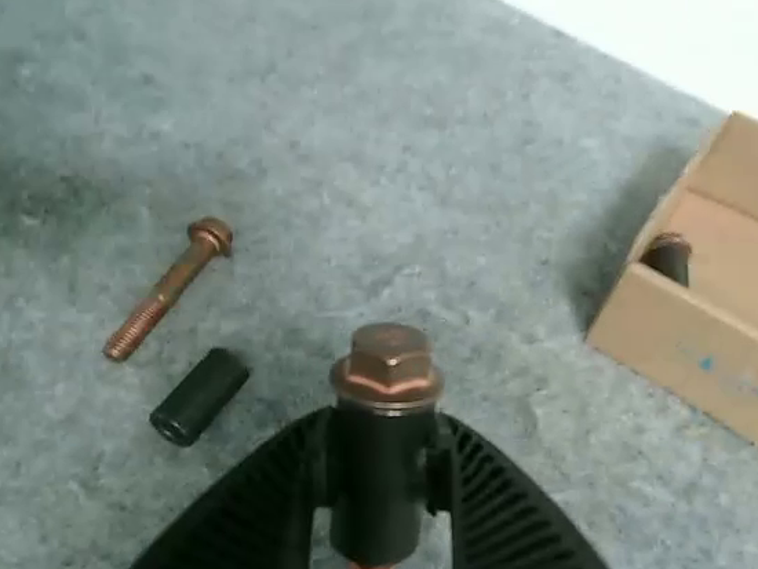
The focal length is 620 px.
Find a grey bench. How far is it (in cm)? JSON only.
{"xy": [443, 143], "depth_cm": 35.5}
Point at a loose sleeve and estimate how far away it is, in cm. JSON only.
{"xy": [199, 394], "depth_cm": 21.9}
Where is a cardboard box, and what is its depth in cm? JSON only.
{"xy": [710, 350], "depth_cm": 23.8}
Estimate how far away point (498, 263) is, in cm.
30.0
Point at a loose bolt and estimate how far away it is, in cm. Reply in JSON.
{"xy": [166, 292], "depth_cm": 25.0}
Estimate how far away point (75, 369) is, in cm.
23.2
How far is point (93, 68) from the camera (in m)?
0.352
